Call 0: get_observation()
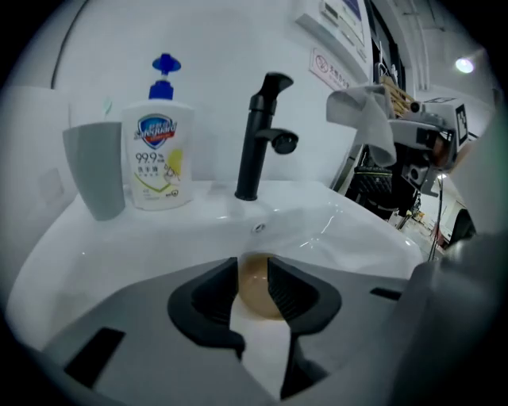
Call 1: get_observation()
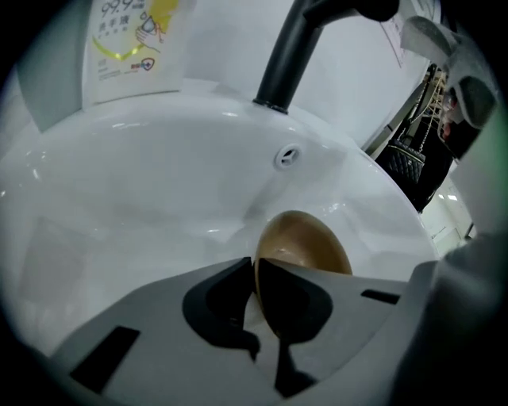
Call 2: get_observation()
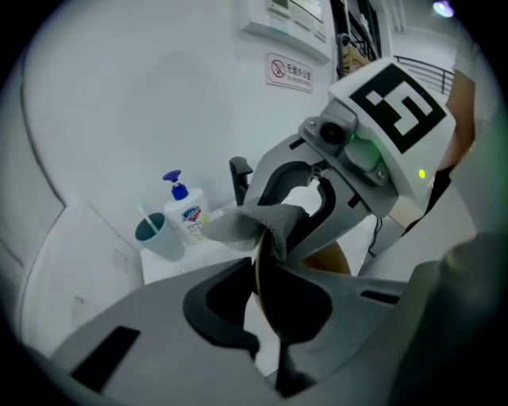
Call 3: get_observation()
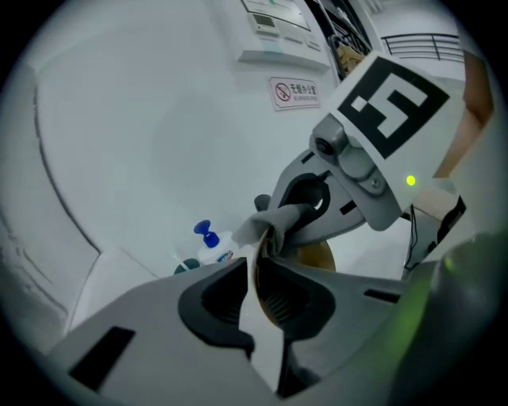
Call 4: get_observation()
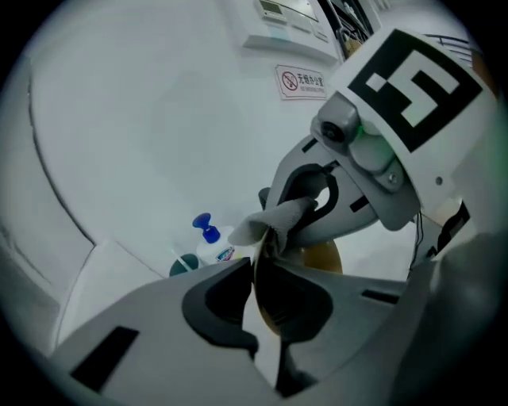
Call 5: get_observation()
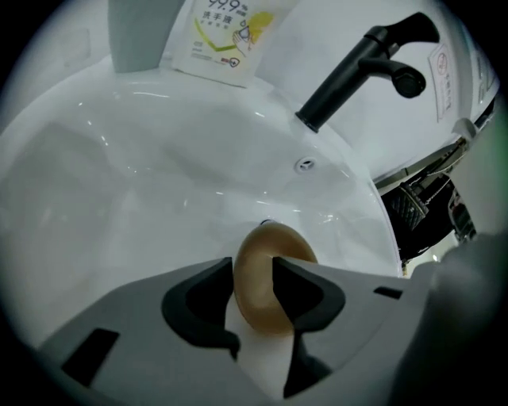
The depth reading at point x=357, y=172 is 23.1 centimetres.
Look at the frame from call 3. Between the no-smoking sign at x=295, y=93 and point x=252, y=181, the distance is 36.0 centimetres.
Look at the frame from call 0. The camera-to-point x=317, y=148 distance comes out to 37.3 centimetres.
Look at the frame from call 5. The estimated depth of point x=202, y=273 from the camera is 6.5 centimetres.
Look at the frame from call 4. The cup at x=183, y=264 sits 23.7 centimetres from the camera.
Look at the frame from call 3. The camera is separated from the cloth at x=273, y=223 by 9.7 centimetres.
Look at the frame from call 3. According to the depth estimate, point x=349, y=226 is 7.5 centimetres from the camera.
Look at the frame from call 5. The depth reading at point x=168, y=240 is 12.7 centimetres.
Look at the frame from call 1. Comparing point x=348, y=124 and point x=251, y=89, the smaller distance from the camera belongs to point x=251, y=89.
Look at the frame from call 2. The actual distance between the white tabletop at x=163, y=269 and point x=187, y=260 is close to 7.6 centimetres.
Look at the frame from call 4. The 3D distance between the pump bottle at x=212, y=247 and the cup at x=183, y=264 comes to 10.0 centimetres.
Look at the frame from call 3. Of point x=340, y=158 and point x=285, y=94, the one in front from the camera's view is point x=340, y=158.
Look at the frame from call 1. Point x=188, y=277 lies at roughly 6.0 centimetres from the camera.
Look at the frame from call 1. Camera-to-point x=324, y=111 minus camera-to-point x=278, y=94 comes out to 11.9 centimetres.
